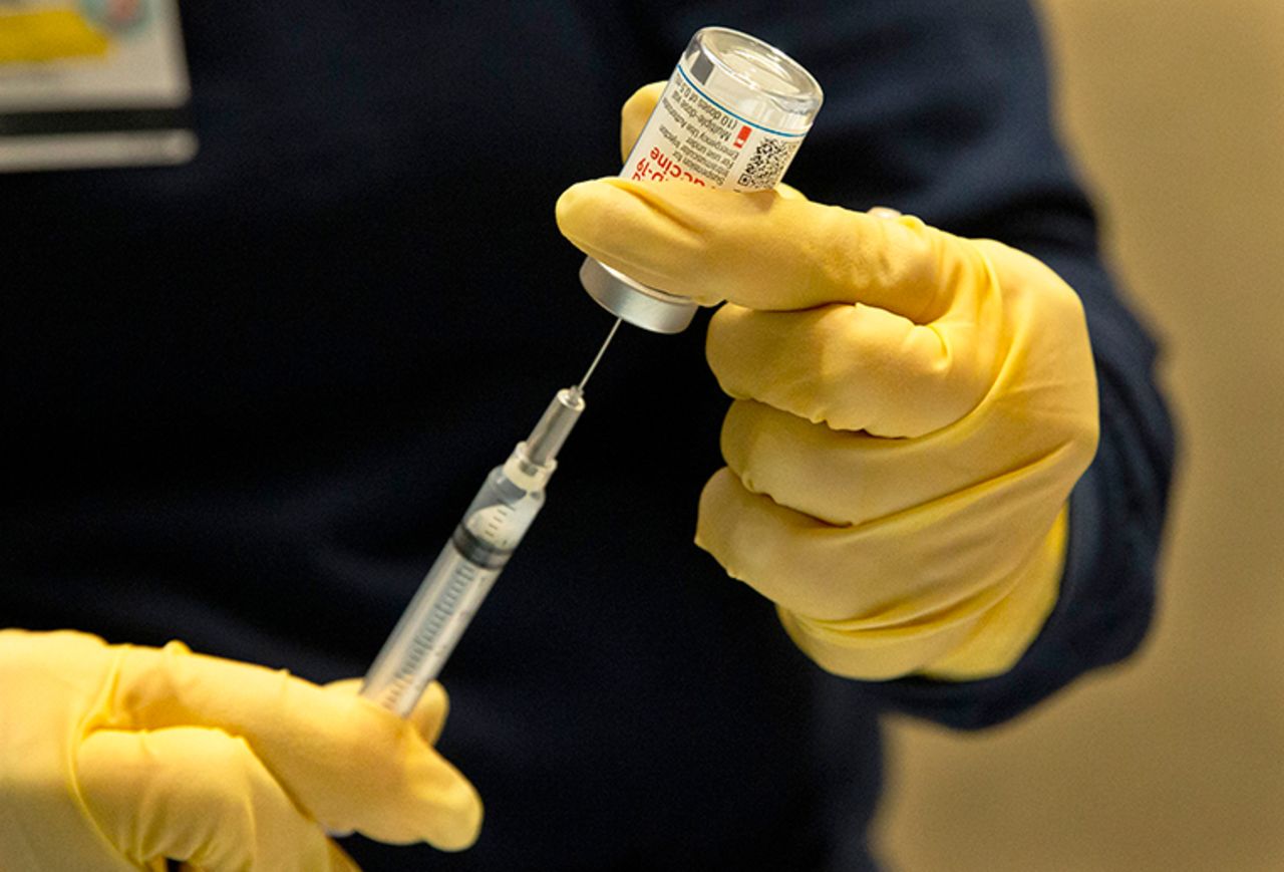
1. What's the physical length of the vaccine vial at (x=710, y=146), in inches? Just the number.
1.8
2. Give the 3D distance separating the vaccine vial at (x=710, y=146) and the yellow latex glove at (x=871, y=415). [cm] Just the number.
5.2
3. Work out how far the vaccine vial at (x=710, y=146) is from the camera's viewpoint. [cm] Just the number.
26.9
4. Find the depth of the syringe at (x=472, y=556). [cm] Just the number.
32.2
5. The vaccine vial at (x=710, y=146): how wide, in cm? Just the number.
2.1
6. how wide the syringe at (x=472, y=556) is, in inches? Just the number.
0.4
